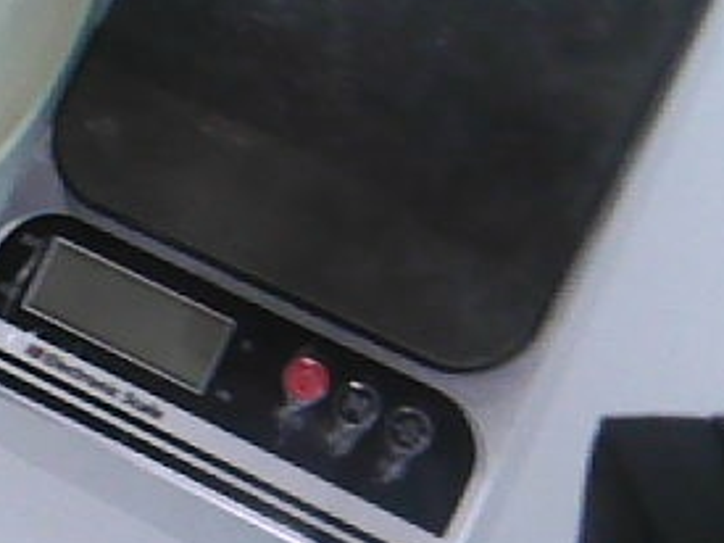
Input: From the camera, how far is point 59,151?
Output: Roughly 33.0 cm
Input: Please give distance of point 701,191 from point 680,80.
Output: Roughly 3.1 cm
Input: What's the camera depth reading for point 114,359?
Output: Roughly 34.1 cm
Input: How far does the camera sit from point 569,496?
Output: Roughly 36.0 cm
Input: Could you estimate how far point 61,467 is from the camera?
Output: Roughly 36.5 cm
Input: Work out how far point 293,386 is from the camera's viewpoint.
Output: Roughly 33.9 cm
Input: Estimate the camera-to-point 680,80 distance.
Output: Roughly 36.6 cm
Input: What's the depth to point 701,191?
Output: Roughly 36.4 cm
